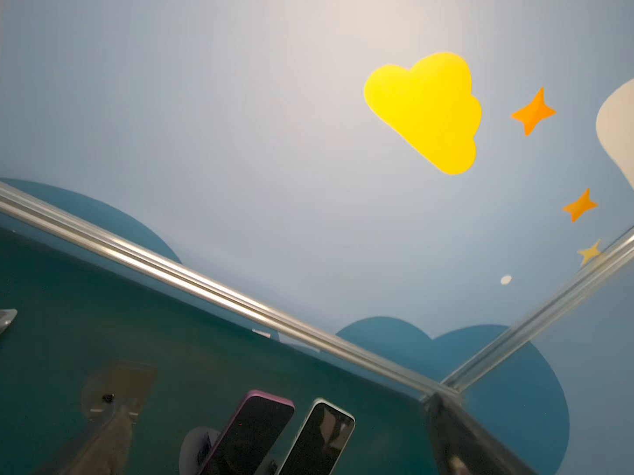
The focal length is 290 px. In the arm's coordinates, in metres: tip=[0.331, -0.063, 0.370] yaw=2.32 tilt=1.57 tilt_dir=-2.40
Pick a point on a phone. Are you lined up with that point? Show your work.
Phone: pixel (264, 412)
Where the gripper would land if lowered straight down: below the picture
Offset right in the picture ≈ 0.121 m
Offset up in the picture ≈ 0.164 m
Picture right, in the arm's axes = (cos(yaw), sin(yaw)) = (cos(2.32), sin(2.32)) = (-0.681, 0.732)
Picture up, in the arm's axes = (-sin(yaw), cos(yaw)) = (-0.732, -0.681)
Move = offset right * picture right + offset up * picture up = 0.121 * (-0.681, 0.732) + 0.164 * (-0.732, -0.681) = (-0.202, -0.023) m
New position = tip + move = (0.331, -0.063) + (-0.202, -0.023) = (0.129, -0.086) m
Distance to move = sqrt((-0.202)^2 + (-0.023)^2) = 0.203 m
Lined up (within 0.02 m)? 0.203 >= 0.02, so no
